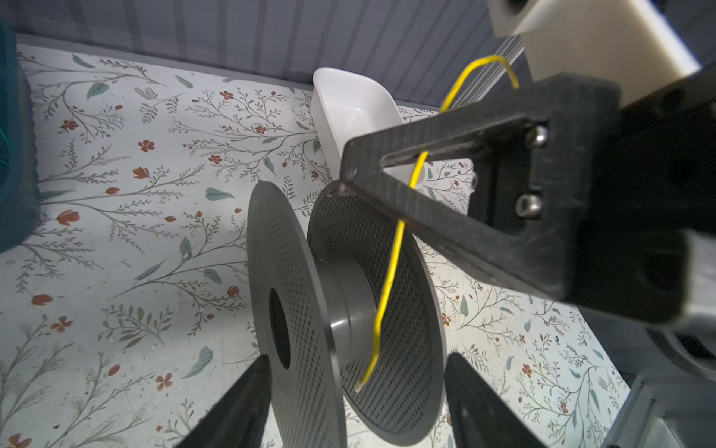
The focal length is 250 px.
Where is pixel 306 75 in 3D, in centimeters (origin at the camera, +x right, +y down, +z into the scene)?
(-10.8, -28.9, 52.1)

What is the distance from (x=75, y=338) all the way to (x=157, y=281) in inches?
2.54

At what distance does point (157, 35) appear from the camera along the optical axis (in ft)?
1.252

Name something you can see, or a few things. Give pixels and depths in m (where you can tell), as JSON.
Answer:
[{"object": "hub", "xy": [349, 310]}, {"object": "yellow cable", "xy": [389, 279]}, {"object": "white bin", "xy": [349, 105], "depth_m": 0.508}]

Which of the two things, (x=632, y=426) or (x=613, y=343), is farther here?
(x=613, y=343)

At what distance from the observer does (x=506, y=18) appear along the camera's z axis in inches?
4.51

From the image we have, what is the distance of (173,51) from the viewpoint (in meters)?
0.407

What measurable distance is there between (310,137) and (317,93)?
69 millimetres

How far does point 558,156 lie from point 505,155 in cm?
1.9

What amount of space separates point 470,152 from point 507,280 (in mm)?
52

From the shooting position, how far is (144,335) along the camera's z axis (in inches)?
8.96

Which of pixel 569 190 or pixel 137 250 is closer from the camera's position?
pixel 569 190

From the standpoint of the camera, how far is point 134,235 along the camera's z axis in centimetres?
26.0

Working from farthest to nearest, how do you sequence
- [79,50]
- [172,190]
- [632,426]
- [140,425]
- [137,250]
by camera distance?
[632,426] > [79,50] > [172,190] > [137,250] > [140,425]

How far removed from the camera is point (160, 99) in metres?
0.346

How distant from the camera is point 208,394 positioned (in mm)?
228

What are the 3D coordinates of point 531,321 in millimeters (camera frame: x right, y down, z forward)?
(318, 166, 462)

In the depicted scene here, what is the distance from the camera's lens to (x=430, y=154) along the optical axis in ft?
0.330
